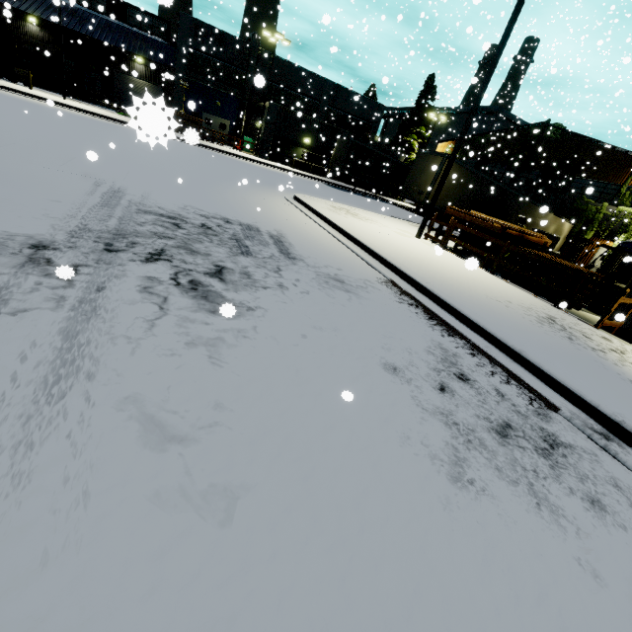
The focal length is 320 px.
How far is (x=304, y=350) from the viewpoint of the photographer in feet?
12.7

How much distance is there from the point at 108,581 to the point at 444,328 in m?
5.69

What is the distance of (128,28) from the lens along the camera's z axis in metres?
34.8

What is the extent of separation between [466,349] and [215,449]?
449 centimetres

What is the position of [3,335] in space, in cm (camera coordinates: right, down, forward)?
(-270, 17, 273)

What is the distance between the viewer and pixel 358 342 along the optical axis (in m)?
4.48

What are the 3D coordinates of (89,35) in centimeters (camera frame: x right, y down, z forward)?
(-2156, -2673, 3006)

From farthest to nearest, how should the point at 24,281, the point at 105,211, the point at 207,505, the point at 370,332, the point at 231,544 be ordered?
1. the point at 105,211
2. the point at 370,332
3. the point at 24,281
4. the point at 207,505
5. the point at 231,544

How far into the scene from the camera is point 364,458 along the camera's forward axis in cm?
269

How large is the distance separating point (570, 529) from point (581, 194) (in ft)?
103

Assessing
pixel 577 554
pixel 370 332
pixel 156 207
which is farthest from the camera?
pixel 156 207

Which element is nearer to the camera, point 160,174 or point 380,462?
point 380,462

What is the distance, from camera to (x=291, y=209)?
12.5 metres

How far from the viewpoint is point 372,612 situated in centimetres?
176

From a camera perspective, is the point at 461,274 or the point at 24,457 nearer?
the point at 24,457

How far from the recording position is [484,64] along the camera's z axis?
191 feet

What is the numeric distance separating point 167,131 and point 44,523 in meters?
2.07

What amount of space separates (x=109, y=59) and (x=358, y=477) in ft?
165

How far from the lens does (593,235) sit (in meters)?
24.0

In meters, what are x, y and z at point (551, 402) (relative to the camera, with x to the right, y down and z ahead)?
(3.29, 1.21, 4.42)

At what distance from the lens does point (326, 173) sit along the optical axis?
112ft

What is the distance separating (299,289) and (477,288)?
548cm

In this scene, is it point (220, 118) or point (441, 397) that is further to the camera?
point (220, 118)
